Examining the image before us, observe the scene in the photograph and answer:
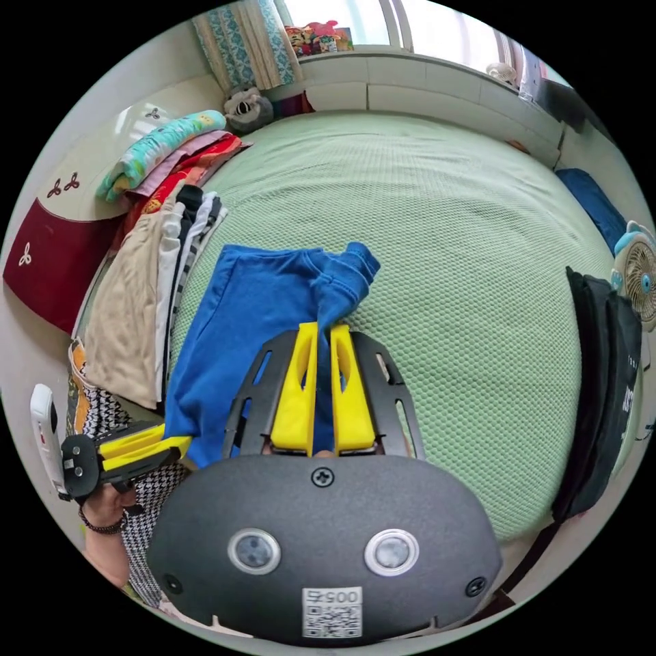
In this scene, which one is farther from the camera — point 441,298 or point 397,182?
point 397,182

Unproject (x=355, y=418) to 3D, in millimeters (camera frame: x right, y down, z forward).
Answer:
(10, 32, 68)

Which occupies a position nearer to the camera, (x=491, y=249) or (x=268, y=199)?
(x=491, y=249)

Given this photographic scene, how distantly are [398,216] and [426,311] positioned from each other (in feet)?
0.554

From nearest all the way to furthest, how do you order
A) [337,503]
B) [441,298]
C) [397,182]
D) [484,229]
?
[337,503], [441,298], [484,229], [397,182]

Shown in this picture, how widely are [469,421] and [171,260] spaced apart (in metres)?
0.453

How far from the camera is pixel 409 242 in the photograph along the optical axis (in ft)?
0.787

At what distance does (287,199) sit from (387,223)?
0.202m

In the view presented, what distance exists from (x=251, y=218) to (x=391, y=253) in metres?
0.269

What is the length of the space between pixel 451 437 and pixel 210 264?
42.3 centimetres

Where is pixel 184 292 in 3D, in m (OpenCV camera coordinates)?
(-0.262, -0.073, 0.280)

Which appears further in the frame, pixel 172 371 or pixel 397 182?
pixel 397 182

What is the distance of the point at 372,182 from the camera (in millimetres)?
296

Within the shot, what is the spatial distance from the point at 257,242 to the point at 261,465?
0.316 metres

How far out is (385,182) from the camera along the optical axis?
29.2cm

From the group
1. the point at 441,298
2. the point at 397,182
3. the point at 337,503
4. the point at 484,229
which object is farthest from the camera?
the point at 397,182

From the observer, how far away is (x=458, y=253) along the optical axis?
0.732ft

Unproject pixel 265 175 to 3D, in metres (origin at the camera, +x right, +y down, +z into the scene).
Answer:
(-0.168, -0.414, 0.383)

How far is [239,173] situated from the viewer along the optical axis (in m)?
0.436

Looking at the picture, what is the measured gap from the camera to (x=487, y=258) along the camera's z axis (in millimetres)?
213

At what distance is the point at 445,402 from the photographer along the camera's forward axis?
0.554ft

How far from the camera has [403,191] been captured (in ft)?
0.907

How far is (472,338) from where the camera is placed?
0.596 feet
